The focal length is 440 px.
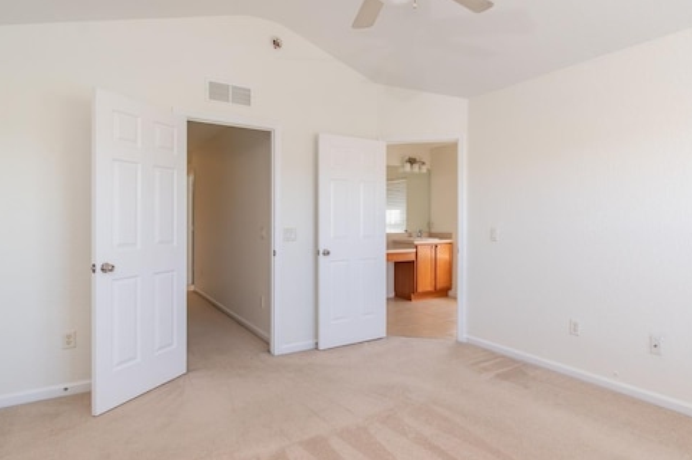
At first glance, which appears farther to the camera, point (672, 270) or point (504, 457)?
point (672, 270)

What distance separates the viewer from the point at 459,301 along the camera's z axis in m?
4.16

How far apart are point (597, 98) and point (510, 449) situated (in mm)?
2379

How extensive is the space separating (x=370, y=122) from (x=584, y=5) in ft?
7.05

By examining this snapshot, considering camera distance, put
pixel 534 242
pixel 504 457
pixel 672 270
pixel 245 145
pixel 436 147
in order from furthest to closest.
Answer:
1. pixel 436 147
2. pixel 245 145
3. pixel 534 242
4. pixel 672 270
5. pixel 504 457

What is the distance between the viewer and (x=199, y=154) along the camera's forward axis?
21.2 feet

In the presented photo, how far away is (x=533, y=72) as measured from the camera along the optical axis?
3.32 metres

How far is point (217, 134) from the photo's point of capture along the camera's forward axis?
546 cm

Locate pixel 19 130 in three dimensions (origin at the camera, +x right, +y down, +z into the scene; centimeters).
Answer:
(-205, -64, 289)

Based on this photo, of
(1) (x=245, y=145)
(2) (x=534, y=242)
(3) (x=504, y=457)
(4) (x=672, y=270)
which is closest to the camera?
(3) (x=504, y=457)

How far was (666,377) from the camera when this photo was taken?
8.72 ft

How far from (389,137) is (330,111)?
634mm

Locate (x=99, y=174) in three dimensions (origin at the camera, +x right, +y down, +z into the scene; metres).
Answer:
(-1.49, -0.35, 2.76)

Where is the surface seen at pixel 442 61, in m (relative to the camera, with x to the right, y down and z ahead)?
(0.78, -1.37, 3.40)

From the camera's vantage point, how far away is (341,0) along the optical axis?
2.95m

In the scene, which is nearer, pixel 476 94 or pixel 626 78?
pixel 626 78

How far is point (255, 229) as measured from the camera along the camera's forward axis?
14.9 feet

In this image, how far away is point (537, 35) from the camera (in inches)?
110

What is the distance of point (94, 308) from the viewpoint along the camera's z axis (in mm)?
2758

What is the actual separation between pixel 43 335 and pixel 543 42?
12.7ft

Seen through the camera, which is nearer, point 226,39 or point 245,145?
point 226,39

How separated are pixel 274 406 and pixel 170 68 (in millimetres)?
2507

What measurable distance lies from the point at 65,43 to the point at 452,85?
293 centimetres
